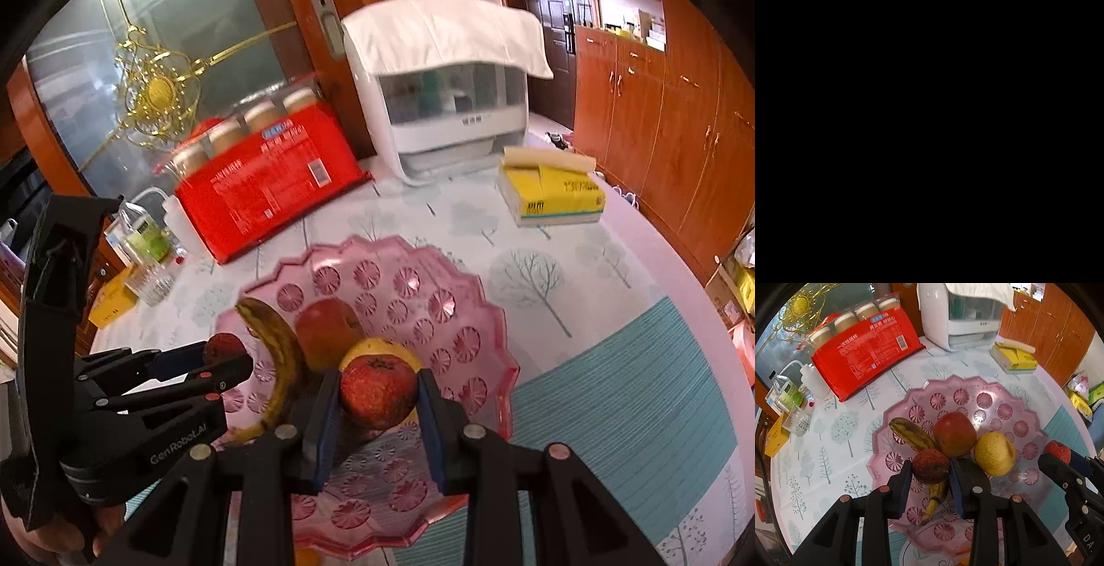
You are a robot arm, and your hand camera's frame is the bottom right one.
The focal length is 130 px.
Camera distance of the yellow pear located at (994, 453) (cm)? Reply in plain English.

Roughly 15.4 centimeters from the viewpoint.

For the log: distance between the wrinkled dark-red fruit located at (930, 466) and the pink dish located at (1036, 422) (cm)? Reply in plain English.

Just about 19.7 centimeters.

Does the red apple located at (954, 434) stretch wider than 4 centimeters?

Yes

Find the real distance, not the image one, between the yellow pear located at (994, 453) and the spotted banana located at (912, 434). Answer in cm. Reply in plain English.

Somewhere around 11.2 centimeters.

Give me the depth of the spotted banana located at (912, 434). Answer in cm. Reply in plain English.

Its depth is about 17.9 centimeters.

